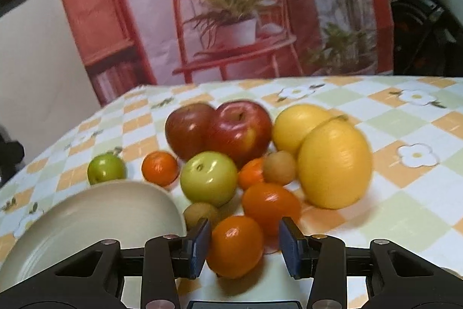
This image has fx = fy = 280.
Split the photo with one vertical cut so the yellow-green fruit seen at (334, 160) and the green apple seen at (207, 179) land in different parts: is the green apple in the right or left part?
Left

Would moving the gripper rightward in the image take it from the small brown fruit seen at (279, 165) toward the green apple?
No

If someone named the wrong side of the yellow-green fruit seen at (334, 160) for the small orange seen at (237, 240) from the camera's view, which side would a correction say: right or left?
Left

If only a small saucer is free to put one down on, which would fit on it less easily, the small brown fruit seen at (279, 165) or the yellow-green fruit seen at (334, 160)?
The yellow-green fruit

